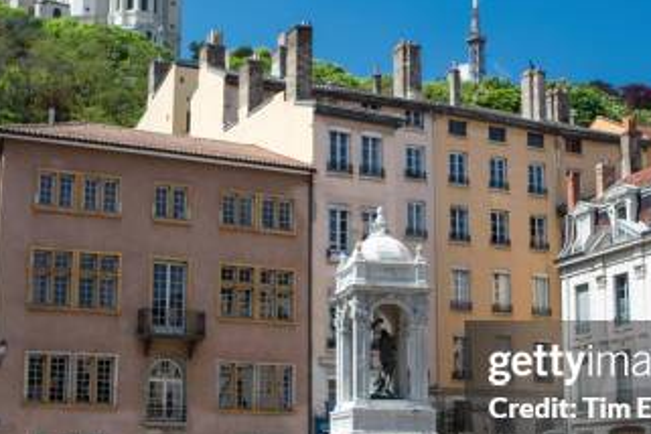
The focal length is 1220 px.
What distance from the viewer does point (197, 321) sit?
42.8 m

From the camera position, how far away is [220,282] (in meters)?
44.0

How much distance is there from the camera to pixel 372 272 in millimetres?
23374

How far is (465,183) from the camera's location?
50.3 m

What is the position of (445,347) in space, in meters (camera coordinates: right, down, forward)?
(4.70, 5.14, 47.87)

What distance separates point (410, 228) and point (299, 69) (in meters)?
7.62

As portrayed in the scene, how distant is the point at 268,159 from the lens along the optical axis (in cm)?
4618

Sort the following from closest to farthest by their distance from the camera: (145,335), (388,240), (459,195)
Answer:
(388,240)
(145,335)
(459,195)

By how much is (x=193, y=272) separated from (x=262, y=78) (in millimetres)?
13578

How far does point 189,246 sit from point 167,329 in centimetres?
335

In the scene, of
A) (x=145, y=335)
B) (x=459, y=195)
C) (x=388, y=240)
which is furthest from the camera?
(x=459, y=195)

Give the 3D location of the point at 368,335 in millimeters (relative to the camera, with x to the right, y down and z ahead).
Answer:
(803, 2235, 22976)

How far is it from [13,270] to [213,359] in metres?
7.63

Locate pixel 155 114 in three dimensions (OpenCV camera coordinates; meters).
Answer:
(-8.61, -5.18, 62.18)

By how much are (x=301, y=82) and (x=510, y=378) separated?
14.5 metres

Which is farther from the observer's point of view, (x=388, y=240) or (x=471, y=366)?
(x=471, y=366)

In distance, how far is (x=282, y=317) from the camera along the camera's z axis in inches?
1765

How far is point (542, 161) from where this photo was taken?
52.5 m

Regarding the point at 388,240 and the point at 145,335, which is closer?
the point at 388,240

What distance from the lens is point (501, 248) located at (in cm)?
5021

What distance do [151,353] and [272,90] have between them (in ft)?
54.0

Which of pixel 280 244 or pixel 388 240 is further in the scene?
pixel 280 244

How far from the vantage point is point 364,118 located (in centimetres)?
4817
